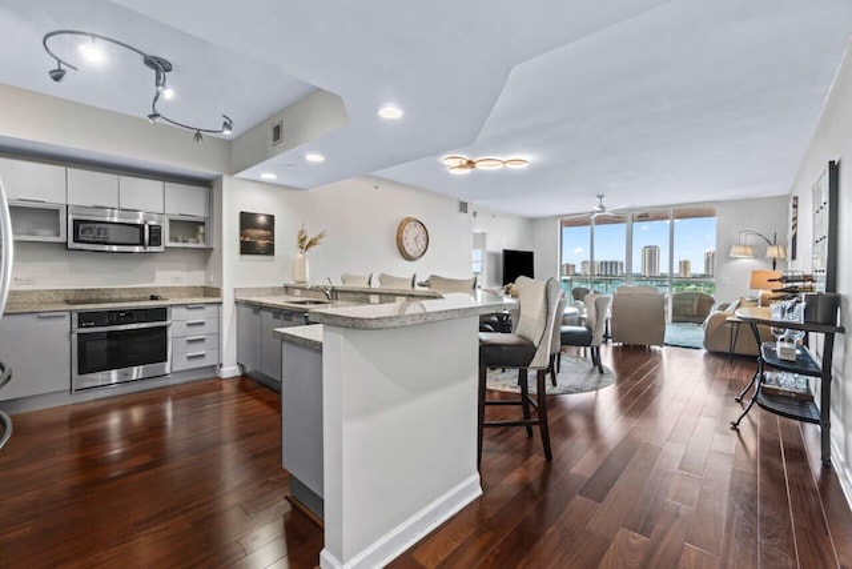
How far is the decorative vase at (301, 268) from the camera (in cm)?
480.5
